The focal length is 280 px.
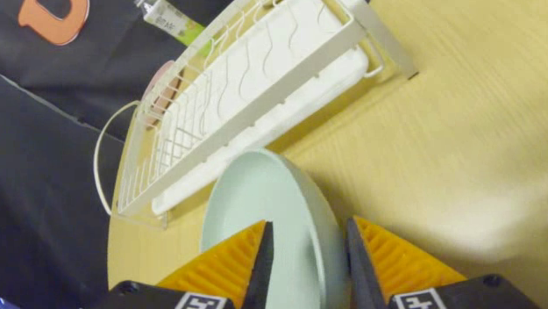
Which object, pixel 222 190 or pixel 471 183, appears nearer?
pixel 471 183

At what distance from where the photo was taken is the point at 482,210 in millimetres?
120

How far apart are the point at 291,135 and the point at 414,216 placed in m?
0.146

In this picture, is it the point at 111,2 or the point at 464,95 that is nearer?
the point at 464,95

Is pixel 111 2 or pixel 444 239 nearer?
pixel 444 239

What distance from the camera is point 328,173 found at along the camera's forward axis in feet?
0.701

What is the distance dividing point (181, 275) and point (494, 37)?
25.0cm

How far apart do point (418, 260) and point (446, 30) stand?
201 millimetres

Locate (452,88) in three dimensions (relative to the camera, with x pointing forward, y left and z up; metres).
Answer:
(0.160, -0.122, 0.048)

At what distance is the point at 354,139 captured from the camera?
209 mm

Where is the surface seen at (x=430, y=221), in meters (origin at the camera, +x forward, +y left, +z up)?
(0.142, -0.087, -0.048)

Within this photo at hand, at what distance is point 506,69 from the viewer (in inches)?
5.13

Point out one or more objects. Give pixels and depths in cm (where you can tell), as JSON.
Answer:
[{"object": "wooden table", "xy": [528, 141], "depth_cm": 11.0}, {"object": "pale green plate", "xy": [282, 245]}, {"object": "white dish rack", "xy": [256, 80]}]

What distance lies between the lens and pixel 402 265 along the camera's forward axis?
95 mm

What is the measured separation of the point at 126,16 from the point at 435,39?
32.89 inches

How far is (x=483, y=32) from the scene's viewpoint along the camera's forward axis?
0.490ft

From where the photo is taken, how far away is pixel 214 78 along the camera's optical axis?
43.5 cm

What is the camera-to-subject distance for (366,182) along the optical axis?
0.186 meters
